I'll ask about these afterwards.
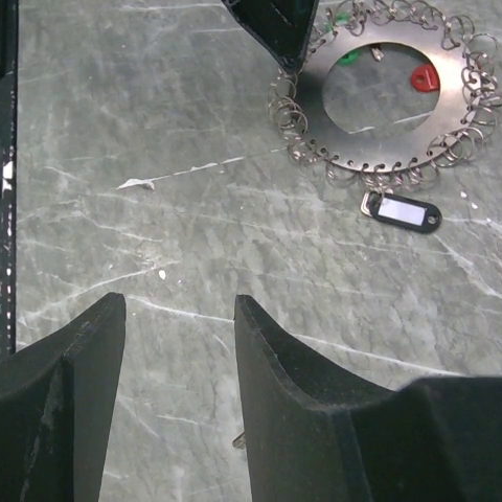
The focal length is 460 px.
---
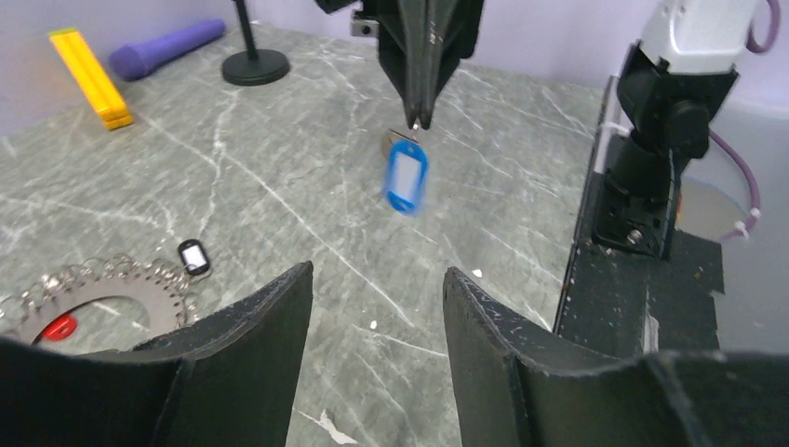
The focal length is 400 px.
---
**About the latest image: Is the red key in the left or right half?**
left

